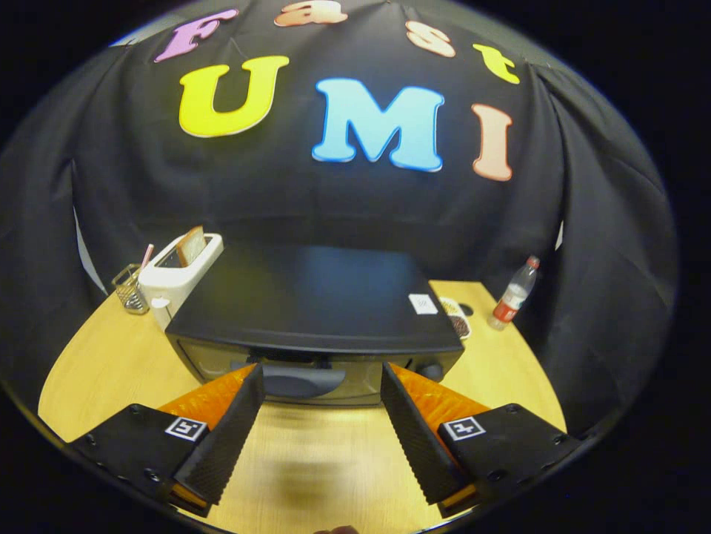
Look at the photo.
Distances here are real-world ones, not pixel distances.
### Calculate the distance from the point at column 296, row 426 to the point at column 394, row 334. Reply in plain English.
Just about 22.0 cm.

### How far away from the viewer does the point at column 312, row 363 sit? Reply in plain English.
Depth: 20.2 cm.

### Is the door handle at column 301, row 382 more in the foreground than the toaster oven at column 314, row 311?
yes

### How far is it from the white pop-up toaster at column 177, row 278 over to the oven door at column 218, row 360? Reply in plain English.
Best guess: 16.7 cm.

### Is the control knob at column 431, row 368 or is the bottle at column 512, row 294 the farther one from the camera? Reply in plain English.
I think the bottle.

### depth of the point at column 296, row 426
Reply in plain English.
I'd say 25.9 cm.

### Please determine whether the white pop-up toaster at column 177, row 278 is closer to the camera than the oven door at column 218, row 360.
no

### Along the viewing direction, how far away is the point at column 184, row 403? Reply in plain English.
Roughly 7.1 cm from the viewpoint.

